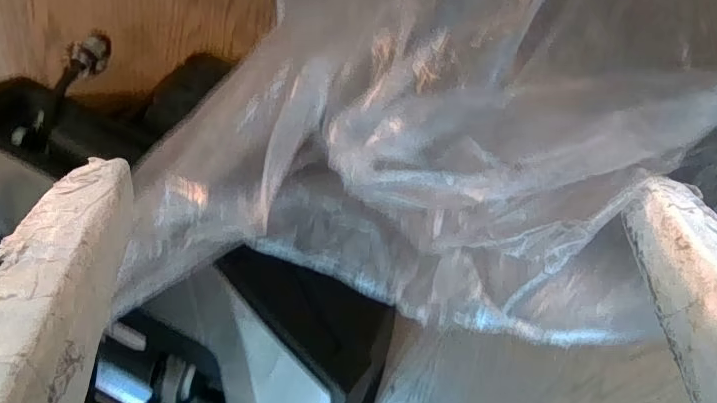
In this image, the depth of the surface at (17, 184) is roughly 44.3 centimeters.
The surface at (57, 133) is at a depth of 44.8 centimeters.
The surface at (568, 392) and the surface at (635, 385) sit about 7.4 centimeters from each other.
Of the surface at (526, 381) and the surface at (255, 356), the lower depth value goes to the surface at (255, 356).
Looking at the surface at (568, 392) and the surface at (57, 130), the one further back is the surface at (568, 392).
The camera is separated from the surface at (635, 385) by 68.4 centimeters.
